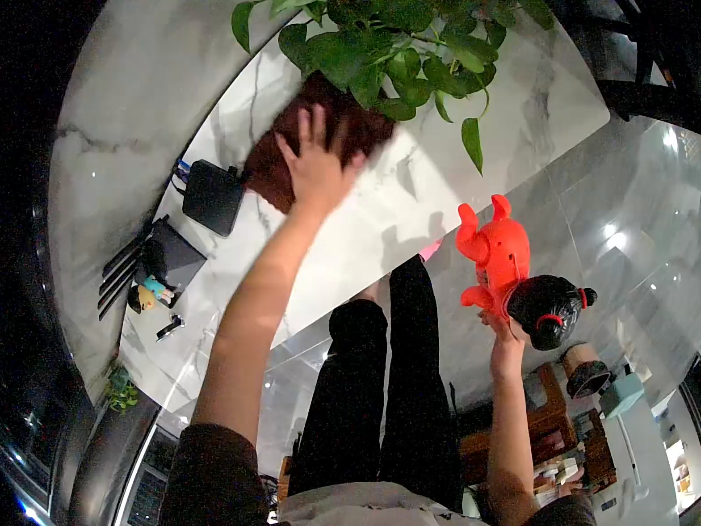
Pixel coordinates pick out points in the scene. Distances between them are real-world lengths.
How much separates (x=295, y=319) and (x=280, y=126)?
35.5cm

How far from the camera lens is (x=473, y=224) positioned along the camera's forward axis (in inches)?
10.50

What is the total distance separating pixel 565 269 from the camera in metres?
0.80

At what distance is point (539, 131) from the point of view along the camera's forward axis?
29.3cm

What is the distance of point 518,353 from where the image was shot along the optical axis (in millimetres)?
272

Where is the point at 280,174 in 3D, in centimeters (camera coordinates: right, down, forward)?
(-10.6, -13.2, 38.8)

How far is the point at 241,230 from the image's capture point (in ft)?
1.48

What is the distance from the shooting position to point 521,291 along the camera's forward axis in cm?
23.2

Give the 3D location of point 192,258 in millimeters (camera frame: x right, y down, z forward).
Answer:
(-322, -12, 491)

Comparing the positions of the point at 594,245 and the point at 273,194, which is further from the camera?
the point at 594,245

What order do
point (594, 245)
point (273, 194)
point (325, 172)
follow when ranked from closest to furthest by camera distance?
point (325, 172)
point (273, 194)
point (594, 245)

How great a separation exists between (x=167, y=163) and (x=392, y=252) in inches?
16.75

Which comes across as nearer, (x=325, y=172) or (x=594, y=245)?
(x=325, y=172)

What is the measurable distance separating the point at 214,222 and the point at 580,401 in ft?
5.30

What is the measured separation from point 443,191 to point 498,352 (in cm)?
23.5

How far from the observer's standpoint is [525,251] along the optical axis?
243 millimetres

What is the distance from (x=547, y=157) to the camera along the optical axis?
31.3 cm

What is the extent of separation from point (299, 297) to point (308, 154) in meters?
0.26

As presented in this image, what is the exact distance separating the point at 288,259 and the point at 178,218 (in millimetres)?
300

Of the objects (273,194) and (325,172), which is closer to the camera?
(325,172)

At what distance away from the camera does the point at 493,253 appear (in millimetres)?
249

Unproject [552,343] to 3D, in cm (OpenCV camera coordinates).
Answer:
(17.9, 7.1, 18.8)

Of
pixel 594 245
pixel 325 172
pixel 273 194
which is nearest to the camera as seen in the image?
pixel 325 172
